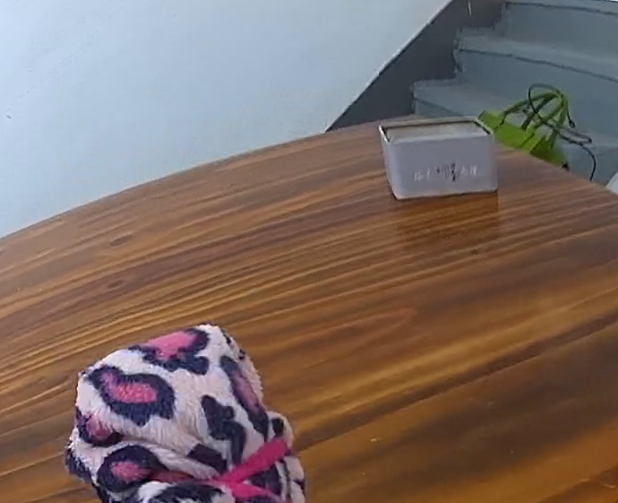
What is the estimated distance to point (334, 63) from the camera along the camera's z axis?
6.389ft

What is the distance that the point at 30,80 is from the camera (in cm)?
167.9

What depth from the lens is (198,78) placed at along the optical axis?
1847 mm

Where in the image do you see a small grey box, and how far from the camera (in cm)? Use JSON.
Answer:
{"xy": [439, 169], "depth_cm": 53.1}

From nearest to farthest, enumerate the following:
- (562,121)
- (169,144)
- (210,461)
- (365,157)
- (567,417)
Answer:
1. (210,461)
2. (567,417)
3. (365,157)
4. (562,121)
5. (169,144)

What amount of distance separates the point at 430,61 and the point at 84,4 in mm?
1249

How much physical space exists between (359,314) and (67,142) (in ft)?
5.679

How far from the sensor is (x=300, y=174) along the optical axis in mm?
673

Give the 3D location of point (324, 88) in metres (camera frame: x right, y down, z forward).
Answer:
(0.072, -0.605, 1.973)

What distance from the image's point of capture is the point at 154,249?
542 mm

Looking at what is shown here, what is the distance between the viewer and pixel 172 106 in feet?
6.098

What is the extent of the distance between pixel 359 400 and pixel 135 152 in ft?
5.804

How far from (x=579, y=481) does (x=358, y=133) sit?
2.151 ft

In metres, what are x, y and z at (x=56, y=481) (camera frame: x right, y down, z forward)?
(-0.141, 0.125, 0.264)

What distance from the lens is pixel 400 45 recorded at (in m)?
1.976

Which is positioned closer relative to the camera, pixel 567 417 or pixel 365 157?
pixel 567 417

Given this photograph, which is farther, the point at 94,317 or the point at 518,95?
the point at 518,95

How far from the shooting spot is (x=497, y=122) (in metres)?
1.364
